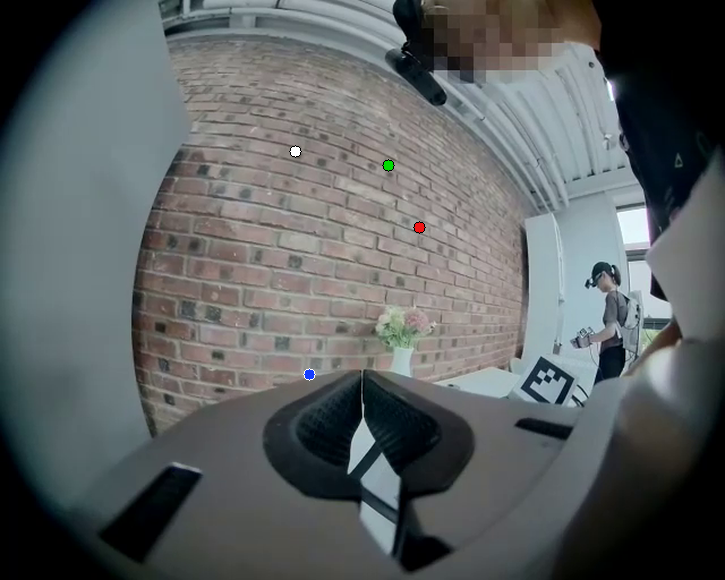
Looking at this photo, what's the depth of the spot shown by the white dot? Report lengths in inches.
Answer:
18.9
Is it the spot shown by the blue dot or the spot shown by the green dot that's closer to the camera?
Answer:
spot shown by the blue dot
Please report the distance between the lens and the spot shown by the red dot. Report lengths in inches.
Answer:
27.1
